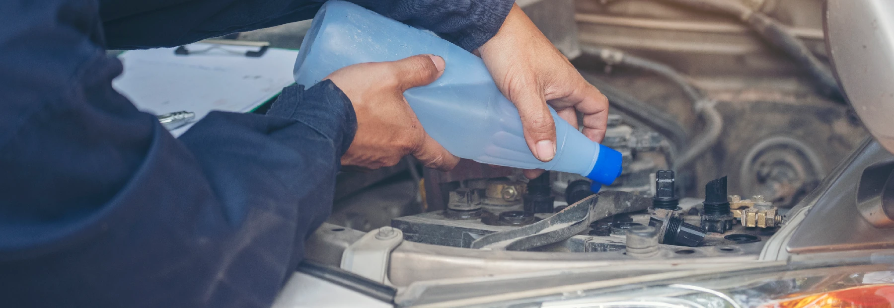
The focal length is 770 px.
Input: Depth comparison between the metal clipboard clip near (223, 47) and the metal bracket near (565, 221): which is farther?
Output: The metal clipboard clip is the more distant one.
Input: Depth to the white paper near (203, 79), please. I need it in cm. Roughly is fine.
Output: Roughly 82 cm.
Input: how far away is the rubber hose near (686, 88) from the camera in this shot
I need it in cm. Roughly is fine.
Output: It's roughly 103 cm from the lens.
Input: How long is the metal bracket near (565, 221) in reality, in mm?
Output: Approximately 144 mm.
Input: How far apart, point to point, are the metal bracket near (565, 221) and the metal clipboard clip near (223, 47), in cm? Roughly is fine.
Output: Estimated: 50 cm.
